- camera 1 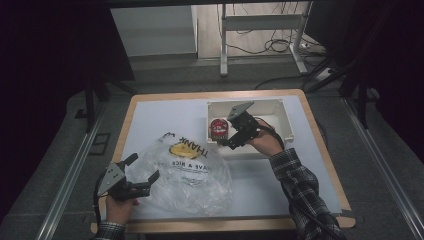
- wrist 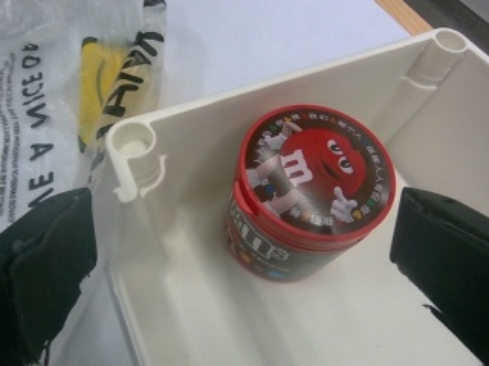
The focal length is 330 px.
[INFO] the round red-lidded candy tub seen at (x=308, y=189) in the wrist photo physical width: 60 millimetres
